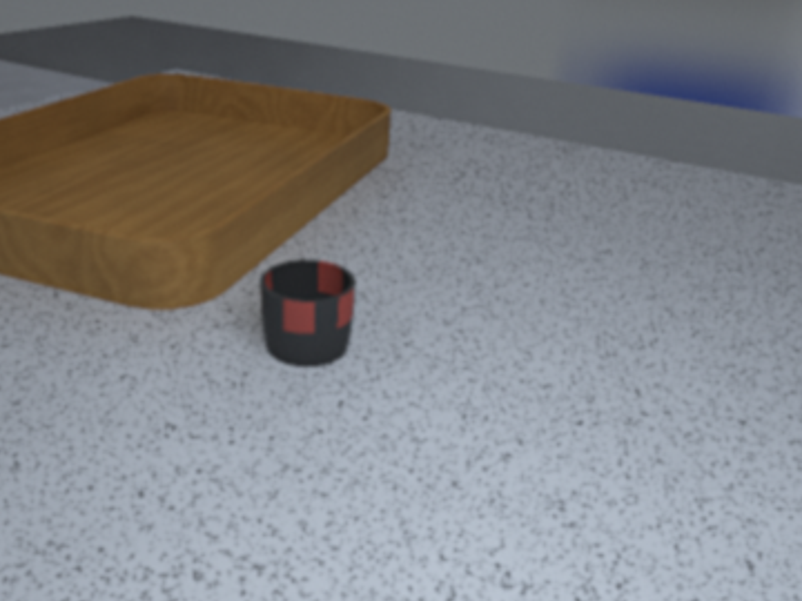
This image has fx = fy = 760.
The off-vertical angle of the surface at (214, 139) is 90 deg.
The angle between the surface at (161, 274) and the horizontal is 90 deg.
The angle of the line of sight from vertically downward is 62 deg.
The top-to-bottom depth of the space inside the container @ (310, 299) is 3cm.
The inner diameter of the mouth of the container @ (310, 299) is 4cm.
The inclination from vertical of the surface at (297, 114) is 1 deg.
